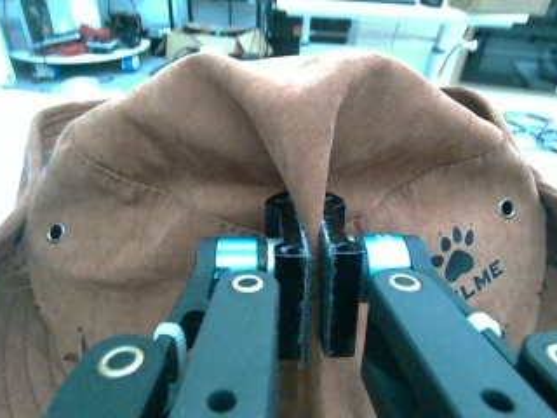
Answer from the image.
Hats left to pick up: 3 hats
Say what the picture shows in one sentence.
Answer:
The picture shows a gripper holding a pinched fold of a brown hat, with a cluttered room in the background.
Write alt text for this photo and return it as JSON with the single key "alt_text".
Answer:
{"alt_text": "Black gripper jaws pinching the fabric of a brown hat with a paw print on it"}
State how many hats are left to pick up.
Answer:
3 hats
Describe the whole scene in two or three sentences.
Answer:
A dark two-fingered gripper with black pads pinches a fold of a brown fabric hat. The hat has metal eyelets and a dark paw print with lettering on its right side. Behind it is a cluttered, brightly lit room with white furniture and assorted items on the floor.
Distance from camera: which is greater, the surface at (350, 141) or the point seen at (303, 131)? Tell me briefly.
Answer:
The surface at (350, 141) lies farther out.
